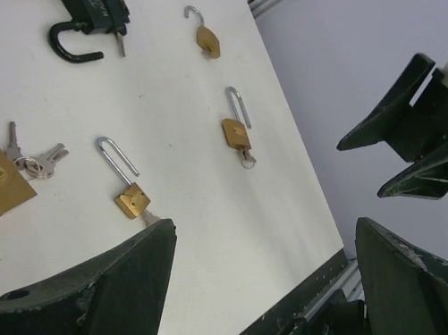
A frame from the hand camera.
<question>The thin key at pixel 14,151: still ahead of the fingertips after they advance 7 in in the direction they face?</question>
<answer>Nope.</answer>
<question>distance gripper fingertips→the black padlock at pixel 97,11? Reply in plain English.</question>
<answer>Distance from the fingertips to the black padlock at pixel 97,11: 13.9 in.</answer>
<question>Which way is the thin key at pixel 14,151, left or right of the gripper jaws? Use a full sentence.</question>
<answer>The thin key at pixel 14,151 is positioned to the gripper's left.</answer>
